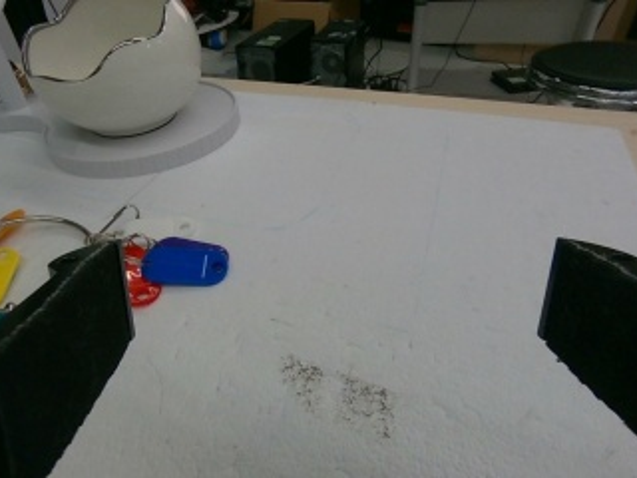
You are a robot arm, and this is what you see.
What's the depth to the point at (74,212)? It's roughly 11.2 inches from the lens.
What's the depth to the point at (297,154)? It's roughly 13.2 inches from the lens.
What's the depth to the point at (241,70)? It's roughly 64.6 inches from the lens.
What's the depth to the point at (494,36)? It's roughly 70.2 inches from the lens.
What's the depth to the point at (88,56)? It's roughly 14.2 inches from the lens.
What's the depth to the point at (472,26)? It's roughly 70.0 inches from the lens.
